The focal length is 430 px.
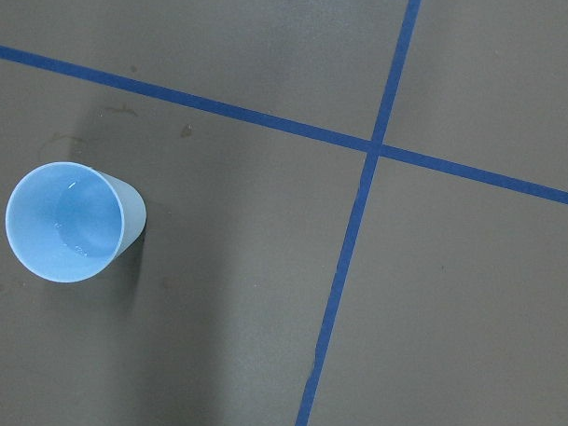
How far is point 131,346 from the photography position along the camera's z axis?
36.4cm

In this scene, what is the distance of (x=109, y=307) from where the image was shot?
0.36 meters

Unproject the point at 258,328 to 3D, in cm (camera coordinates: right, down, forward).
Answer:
(-2.1, 9.8, 36.5)

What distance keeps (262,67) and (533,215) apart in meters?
0.26

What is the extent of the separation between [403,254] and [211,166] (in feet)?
0.58

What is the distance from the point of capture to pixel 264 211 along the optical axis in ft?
1.18

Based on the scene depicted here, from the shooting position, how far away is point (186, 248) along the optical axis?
360mm

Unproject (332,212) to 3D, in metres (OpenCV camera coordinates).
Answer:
(0.041, -0.001, 0.360)

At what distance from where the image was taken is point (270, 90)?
1.157 ft

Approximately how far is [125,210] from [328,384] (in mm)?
223

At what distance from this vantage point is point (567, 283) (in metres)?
0.37

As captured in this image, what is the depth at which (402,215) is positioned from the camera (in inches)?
14.25

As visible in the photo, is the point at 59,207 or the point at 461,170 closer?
the point at 59,207

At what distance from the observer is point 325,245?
0.36 meters

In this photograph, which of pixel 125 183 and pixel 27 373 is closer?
pixel 125 183

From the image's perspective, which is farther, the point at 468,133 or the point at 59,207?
the point at 468,133

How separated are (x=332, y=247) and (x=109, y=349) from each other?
207 millimetres

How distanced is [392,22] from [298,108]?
10.3 cm

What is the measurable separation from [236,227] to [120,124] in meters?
0.13

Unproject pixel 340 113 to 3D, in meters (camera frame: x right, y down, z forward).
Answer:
(0.047, -0.082, 0.355)

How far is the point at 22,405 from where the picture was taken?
0.36 m
